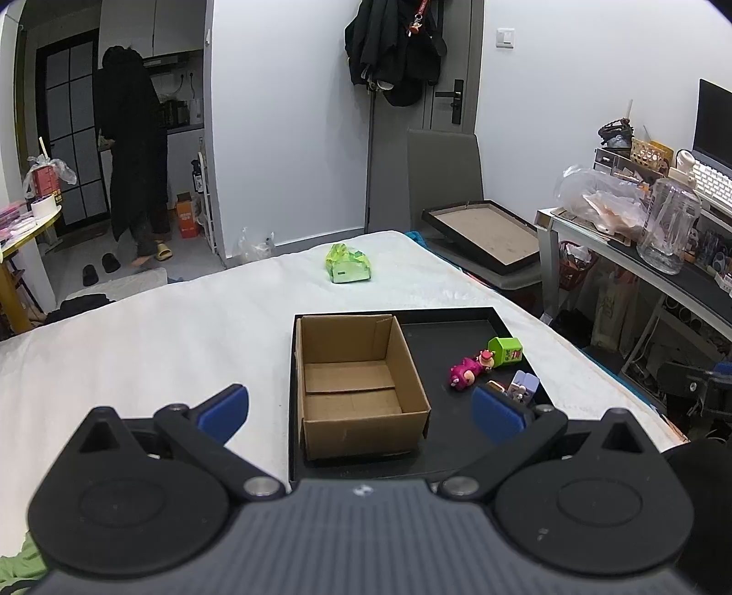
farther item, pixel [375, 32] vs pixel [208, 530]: Pixel [375, 32].
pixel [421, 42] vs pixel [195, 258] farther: Pixel [195, 258].
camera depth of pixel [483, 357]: 567 millimeters.
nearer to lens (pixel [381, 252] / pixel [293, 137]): Pixel [381, 252].
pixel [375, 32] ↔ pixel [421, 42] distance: 242 millimeters.
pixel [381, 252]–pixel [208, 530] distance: 966 millimeters.
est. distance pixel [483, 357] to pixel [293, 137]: 1610 millimeters.
